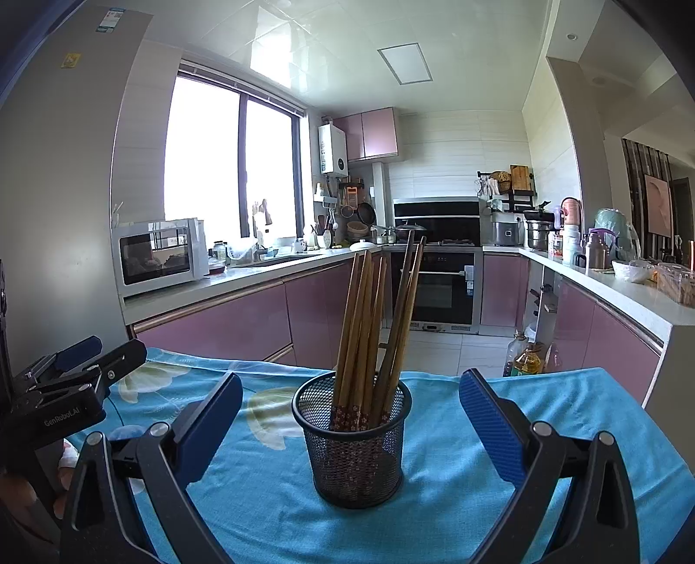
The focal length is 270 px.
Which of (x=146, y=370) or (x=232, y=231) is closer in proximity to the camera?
(x=146, y=370)

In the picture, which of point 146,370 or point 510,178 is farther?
point 510,178

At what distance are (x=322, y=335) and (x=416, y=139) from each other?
238.6 cm

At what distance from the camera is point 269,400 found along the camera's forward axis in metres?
0.35

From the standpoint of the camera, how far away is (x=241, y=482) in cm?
20.5

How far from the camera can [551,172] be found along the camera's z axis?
61.13 inches

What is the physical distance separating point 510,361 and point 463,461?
1539mm

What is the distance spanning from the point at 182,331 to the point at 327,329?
0.99 meters

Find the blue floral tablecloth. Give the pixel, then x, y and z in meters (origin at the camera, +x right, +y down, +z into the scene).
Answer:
(452,434), at (0.117, 0.152, 0.259)

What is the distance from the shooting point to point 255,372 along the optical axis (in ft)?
1.36

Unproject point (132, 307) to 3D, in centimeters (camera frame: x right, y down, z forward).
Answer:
(-64.6, 2.0, 60.2)

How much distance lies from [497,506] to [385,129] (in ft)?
9.84

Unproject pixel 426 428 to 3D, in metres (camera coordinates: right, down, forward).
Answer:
(0.090, 0.149, 0.276)

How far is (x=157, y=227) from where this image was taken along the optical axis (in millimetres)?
771

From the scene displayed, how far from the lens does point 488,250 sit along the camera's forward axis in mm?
2019

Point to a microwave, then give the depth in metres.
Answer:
(159, 256), 0.802 metres

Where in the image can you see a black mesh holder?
(354, 443)

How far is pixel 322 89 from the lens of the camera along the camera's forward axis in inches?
73.97

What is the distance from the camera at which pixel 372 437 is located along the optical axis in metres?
0.15
